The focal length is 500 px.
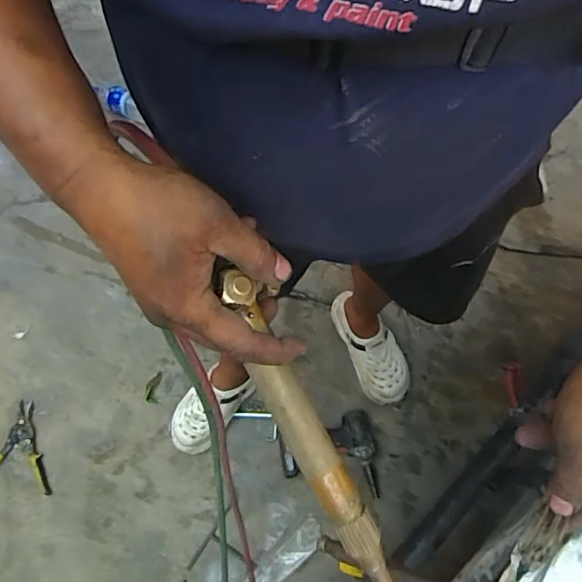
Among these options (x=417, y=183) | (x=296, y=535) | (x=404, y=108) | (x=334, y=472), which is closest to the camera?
(x=404, y=108)

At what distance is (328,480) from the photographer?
34.3 centimetres

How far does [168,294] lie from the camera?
0.960 feet

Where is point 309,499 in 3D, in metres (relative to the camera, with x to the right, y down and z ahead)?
(0.043, 0.496, 1.194)

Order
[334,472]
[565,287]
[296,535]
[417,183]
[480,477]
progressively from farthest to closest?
[565,287], [296,535], [480,477], [334,472], [417,183]

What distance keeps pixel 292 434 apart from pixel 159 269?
143mm

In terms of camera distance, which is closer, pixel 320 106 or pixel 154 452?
pixel 320 106

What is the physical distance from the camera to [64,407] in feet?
4.136

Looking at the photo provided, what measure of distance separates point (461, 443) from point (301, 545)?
45.9cm

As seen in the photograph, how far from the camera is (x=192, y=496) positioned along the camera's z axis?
3.996 feet

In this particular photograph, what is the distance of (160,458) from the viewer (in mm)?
1219

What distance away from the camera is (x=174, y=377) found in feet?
4.183

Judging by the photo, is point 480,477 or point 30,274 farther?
point 30,274

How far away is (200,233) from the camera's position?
0.958 ft

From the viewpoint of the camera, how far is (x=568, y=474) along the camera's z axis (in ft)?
1.090

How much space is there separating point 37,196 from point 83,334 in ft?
1.515

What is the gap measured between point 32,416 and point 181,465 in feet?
1.284

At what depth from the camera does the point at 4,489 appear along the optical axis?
4.077ft

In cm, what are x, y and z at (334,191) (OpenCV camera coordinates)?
(2.7, -6.2, 31.7)

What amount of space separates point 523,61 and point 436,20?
0.086 metres

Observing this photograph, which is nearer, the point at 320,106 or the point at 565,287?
the point at 320,106

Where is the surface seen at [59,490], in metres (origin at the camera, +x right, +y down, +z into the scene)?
(-0.557, 0.482, 1.203)

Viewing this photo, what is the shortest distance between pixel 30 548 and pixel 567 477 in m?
1.242
